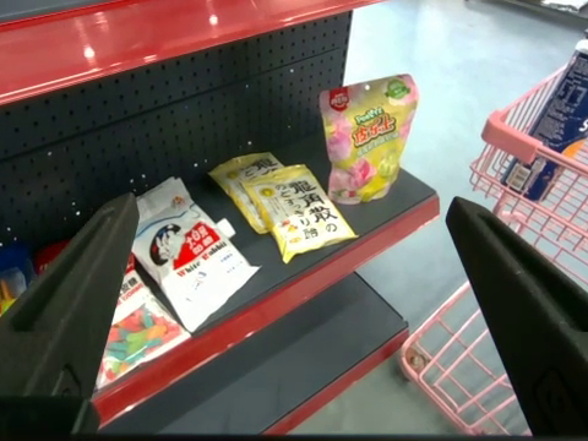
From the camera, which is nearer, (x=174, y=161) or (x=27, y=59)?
(x=27, y=59)

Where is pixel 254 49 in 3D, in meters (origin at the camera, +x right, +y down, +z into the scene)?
(-0.070, -0.292, 0.693)

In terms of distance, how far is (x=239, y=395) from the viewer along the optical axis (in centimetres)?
83.8

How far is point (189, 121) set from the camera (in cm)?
68.7

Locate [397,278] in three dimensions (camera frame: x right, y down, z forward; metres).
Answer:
(0.295, 0.170, 1.189)

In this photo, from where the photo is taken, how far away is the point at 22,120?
0.524 meters

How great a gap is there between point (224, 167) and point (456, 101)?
181.0 centimetres

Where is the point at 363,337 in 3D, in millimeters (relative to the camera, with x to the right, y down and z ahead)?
(156, 271, 938)

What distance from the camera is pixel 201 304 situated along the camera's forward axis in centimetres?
55.2

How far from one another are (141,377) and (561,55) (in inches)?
116.37

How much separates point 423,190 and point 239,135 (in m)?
0.357

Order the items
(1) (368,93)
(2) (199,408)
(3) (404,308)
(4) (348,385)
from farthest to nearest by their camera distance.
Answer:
(3) (404,308), (4) (348,385), (2) (199,408), (1) (368,93)

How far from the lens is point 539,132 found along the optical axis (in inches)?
22.49

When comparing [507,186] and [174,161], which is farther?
[174,161]

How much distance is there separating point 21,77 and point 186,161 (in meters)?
0.500

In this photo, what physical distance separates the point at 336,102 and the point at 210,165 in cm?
27.2

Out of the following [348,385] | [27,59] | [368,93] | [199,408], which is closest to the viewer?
[27,59]

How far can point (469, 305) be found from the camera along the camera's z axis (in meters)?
1.150

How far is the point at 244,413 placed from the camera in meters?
0.817

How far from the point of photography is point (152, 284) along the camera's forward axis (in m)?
0.568

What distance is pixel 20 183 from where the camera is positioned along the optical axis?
0.563m

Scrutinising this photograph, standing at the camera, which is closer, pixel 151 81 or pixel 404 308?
pixel 151 81

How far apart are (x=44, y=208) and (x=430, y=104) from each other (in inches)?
77.34
